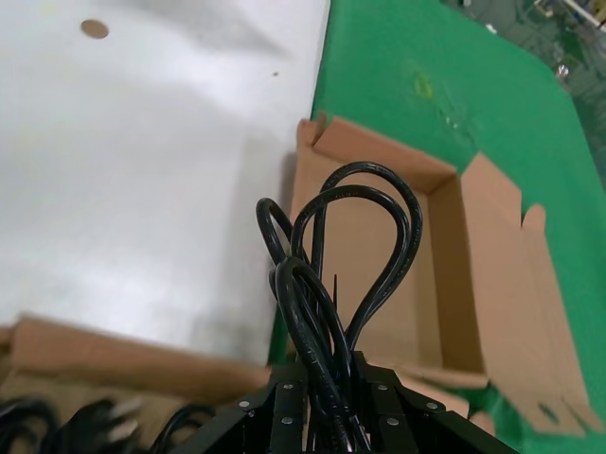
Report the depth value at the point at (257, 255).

Roughly 35.6 cm.

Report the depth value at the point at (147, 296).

Roughly 30.3 cm.

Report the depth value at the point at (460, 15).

Roughly 75.9 cm.

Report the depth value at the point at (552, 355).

Roughly 44.8 cm.

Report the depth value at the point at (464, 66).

Roughly 67.7 cm.

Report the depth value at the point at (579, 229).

Roughly 61.0 cm.

